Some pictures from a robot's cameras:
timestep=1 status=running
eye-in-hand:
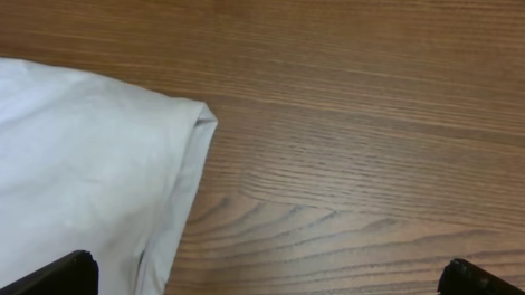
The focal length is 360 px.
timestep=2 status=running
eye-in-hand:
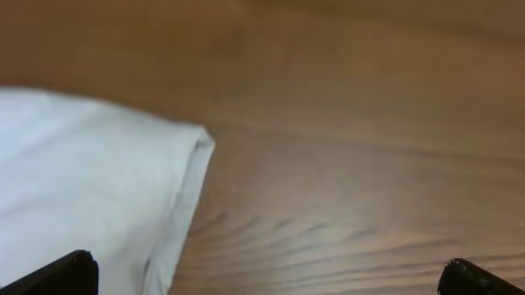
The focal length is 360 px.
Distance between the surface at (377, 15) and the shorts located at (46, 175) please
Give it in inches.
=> about 15.3 in
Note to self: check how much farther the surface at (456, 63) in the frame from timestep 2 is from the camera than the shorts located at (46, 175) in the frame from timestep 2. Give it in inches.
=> about 4.6 in
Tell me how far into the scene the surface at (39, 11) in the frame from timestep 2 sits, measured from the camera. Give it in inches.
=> about 15.8 in
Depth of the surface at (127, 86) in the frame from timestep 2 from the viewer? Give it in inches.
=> about 15.0 in
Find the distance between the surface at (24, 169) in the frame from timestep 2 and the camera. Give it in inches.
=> about 11.9 in
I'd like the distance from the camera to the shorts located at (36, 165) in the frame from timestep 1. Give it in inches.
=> about 10.3 in
